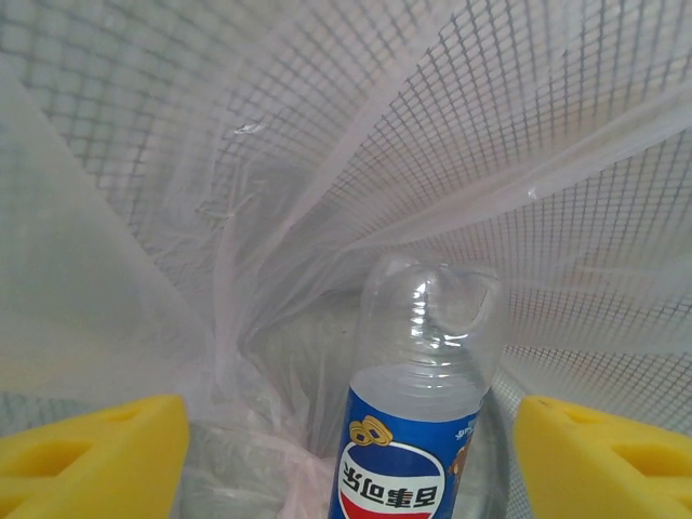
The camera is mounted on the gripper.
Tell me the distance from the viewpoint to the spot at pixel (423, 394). 16.1 centimetres.
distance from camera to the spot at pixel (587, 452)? Around 6.8 centimetres.
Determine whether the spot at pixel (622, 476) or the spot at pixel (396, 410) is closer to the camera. I'd say the spot at pixel (622, 476).
